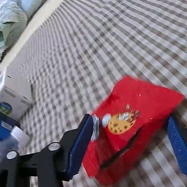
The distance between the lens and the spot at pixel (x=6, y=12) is 77.1 cm.
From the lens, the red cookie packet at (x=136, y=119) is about 10.5 cm away.
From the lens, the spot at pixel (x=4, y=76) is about 25.8 cm away.
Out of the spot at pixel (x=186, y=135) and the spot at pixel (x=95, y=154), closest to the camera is the spot at pixel (x=186, y=135).
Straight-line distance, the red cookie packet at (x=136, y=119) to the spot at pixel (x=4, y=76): 25.7 cm.
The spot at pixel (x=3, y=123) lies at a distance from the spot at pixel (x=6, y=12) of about 85.1 cm.
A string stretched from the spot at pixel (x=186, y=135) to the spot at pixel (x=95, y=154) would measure 7.1 cm.
